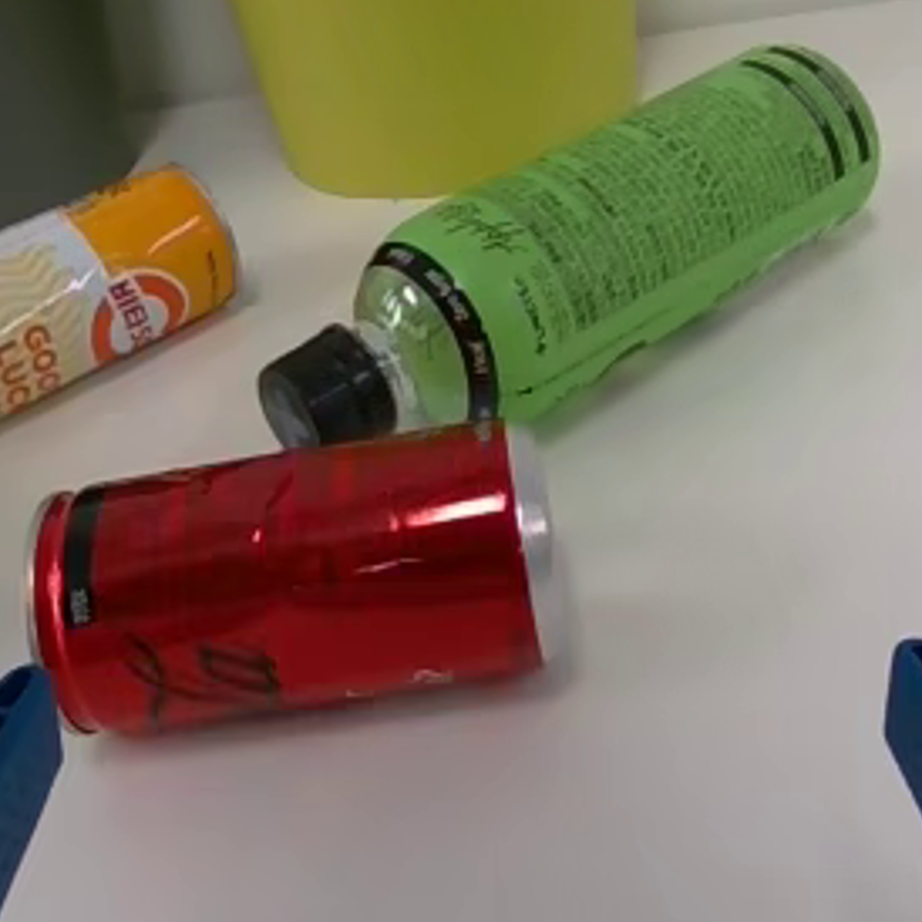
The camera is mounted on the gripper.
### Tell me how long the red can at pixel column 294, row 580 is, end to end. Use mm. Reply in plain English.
The longest visible dimension of the red can at pixel column 294, row 580 is 103 millimetres.

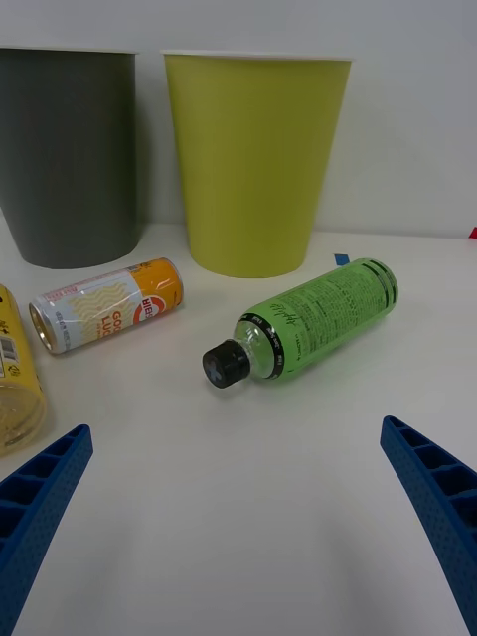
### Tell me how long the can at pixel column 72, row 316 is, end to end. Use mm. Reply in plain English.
The longest visible dimension of the can at pixel column 72, row 316 is 138 millimetres.

